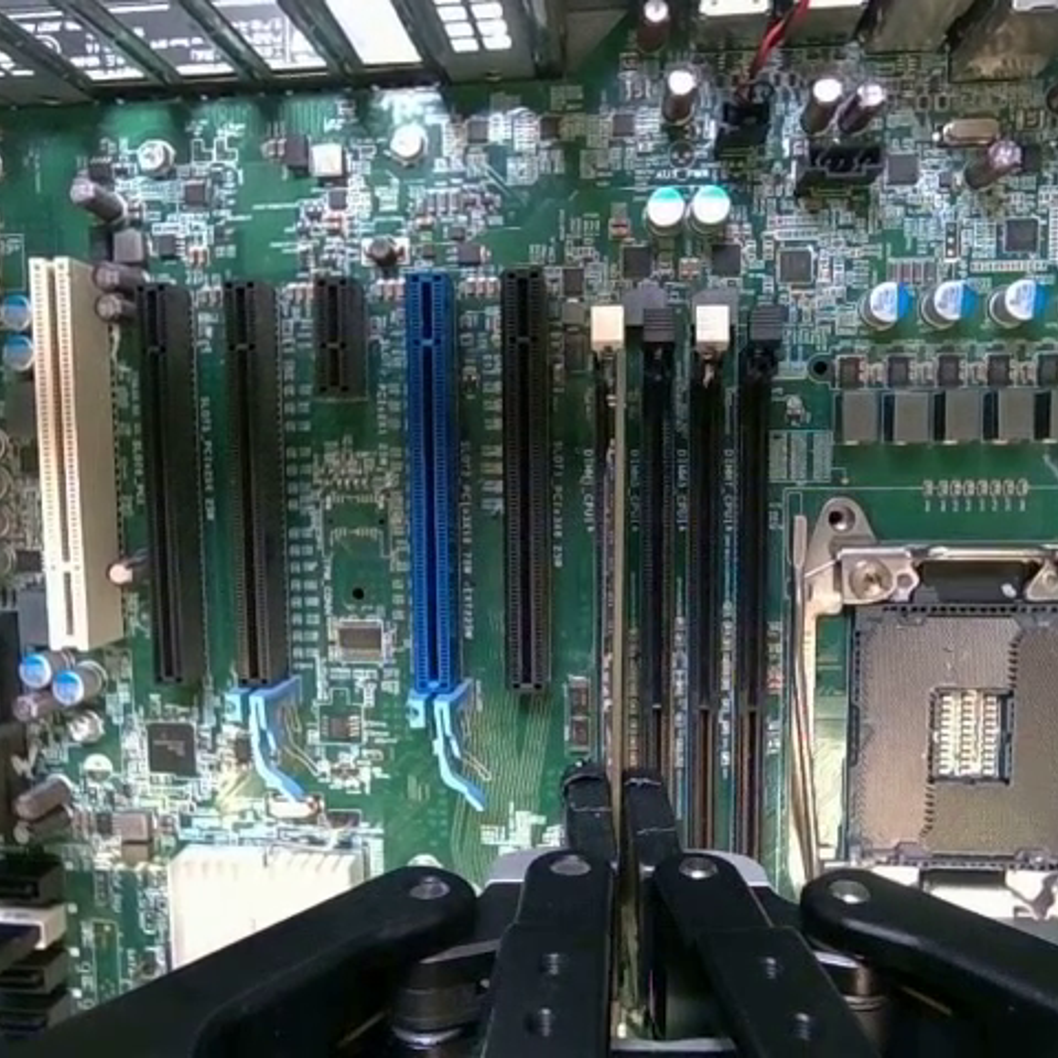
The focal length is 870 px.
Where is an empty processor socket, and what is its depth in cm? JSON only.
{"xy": [970, 706], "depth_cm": 18.6}
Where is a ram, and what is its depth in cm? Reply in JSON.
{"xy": [616, 578], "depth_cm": 18.7}
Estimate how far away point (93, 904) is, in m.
0.212
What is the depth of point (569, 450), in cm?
19.1
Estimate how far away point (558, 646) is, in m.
0.195
